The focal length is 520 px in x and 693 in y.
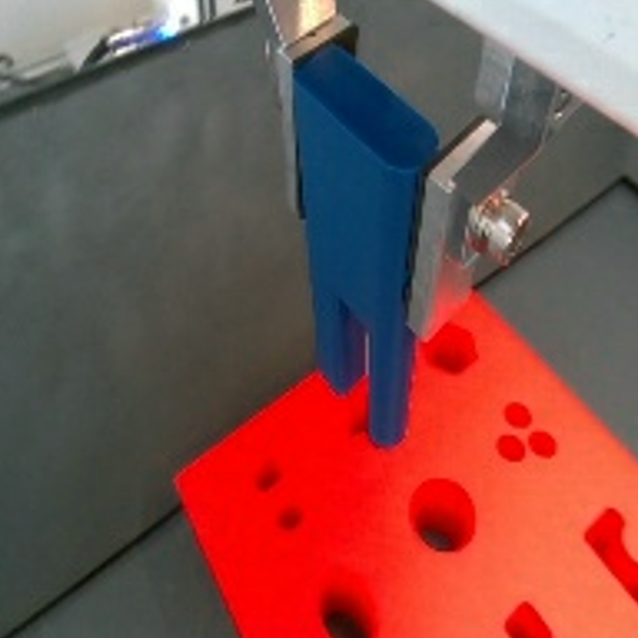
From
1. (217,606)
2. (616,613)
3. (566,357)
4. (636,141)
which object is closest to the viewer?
(616,613)

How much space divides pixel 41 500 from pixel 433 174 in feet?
0.987

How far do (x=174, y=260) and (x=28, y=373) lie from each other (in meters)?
0.100

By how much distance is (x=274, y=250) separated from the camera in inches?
14.71

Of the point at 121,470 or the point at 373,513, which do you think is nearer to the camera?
the point at 373,513

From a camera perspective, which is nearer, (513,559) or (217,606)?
(513,559)

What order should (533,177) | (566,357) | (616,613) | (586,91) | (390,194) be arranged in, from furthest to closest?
(533,177), (566,357), (616,613), (390,194), (586,91)

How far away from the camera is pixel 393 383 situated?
0.155m

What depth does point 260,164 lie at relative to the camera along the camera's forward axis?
0.370m

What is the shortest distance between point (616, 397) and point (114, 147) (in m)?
0.381

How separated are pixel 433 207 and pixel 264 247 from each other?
0.272 metres

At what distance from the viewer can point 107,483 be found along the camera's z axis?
0.329 meters

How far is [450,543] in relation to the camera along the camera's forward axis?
320 mm

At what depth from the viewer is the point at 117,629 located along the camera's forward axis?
0.313 meters

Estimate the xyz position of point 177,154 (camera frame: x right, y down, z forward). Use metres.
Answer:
(-0.092, -0.081, 0.347)

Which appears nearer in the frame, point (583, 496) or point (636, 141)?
point (583, 496)

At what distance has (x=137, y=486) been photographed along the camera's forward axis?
1.105 feet

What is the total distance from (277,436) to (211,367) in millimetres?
66

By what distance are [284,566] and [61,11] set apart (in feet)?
2.311

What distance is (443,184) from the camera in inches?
4.07

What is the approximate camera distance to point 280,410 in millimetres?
333

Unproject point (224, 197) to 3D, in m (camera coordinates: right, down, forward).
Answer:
(-0.064, -0.062, 0.359)

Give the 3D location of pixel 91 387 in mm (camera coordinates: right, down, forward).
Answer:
(-141, 32, 325)
